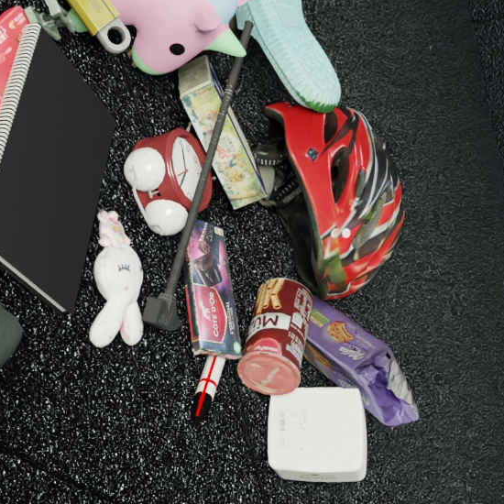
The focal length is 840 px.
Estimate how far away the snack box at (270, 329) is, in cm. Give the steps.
Opposite edges: (284, 278), (265, 394)
Real span ≈ 13.8 cm
Apparent span = √((284 − 265)² + (394 − 278)²) = 118 px
Depth = focal length × real span ÷ apparent span = 840 × 13.8 ÷ 118 = 98.2 cm
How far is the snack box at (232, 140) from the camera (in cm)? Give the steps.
Opposite edges: (188, 62), (254, 202)
Real span ≈ 17.6 cm
Apparent span = √((254 − 188)² + (202 − 62)²) = 155 px
Depth = focal length × real span ÷ apparent span = 840 × 17.6 ÷ 155 = 95.4 cm
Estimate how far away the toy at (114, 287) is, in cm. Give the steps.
Opposite edges: (114, 211), (104, 347)
Real span ≈ 12.5 cm
Apparent span = √((114 − 104)² + (347 − 211)²) = 136 px
Depth = focal length × real span ÷ apparent span = 840 × 12.5 ÷ 136 = 77.2 cm
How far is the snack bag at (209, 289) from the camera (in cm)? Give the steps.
Opposite edges: (197, 220), (218, 356)
Real span ≈ 14.9 cm
Apparent span = √((218 − 197)² + (356 − 220)²) = 138 px
Depth = focal length × real span ÷ apparent span = 840 × 14.9 ÷ 138 = 90.7 cm
